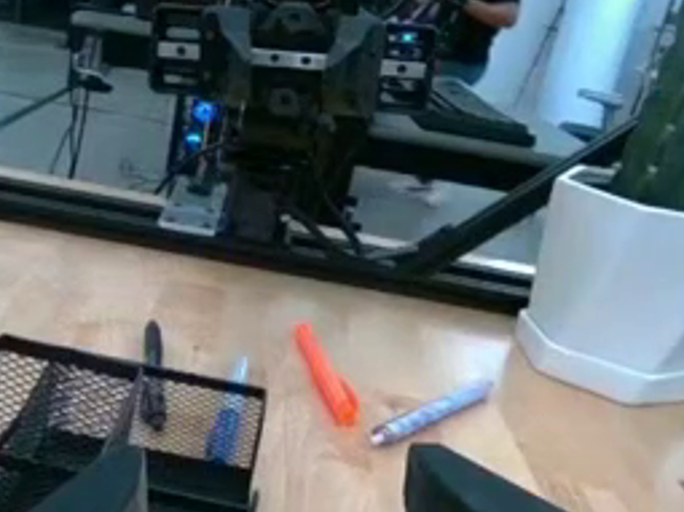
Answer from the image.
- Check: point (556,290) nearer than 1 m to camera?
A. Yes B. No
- A. Yes
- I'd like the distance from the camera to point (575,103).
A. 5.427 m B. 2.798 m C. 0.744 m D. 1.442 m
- A. 5.427 m
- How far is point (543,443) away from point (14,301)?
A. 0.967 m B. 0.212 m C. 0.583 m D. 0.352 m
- D. 0.352 m
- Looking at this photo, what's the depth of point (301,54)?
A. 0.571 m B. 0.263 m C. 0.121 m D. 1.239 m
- A. 0.571 m
